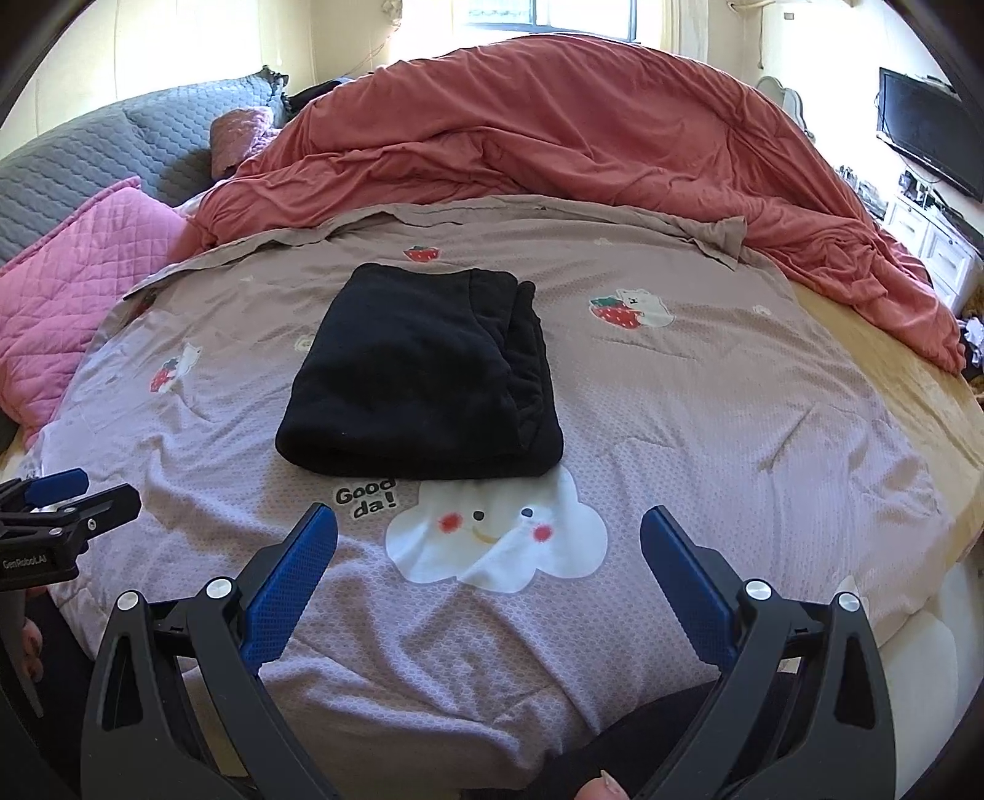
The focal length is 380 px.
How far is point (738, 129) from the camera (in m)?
0.549
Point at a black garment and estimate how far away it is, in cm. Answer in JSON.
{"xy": [425, 376], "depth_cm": 26.4}
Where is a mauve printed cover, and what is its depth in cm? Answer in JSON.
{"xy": [708, 400], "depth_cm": 30.1}
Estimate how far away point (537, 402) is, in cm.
26.3
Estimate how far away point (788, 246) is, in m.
0.518
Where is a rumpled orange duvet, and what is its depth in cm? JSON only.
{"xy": [554, 142], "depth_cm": 59.5}
